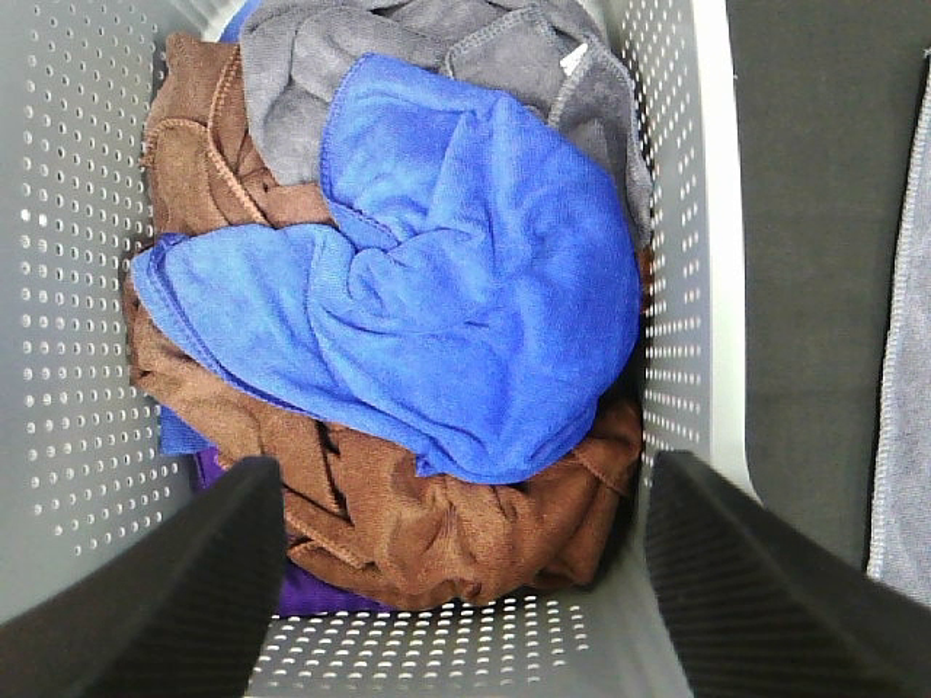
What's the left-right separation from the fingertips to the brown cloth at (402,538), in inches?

1.0 in left

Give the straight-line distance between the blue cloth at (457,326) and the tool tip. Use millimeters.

about 220 mm

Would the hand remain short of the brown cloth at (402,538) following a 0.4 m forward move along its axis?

no

